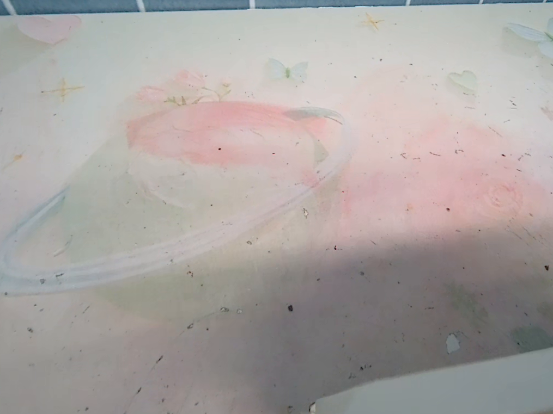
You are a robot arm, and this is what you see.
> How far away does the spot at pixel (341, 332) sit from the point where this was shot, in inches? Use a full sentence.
The distance from the camera to the spot at pixel (341, 332) is 9.1in.
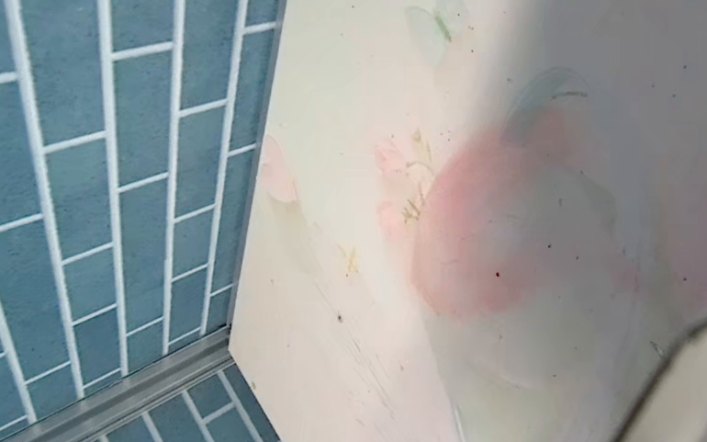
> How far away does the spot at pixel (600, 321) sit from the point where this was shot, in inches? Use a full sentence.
The distance from the camera to the spot at pixel (600, 321) is 10.3in.
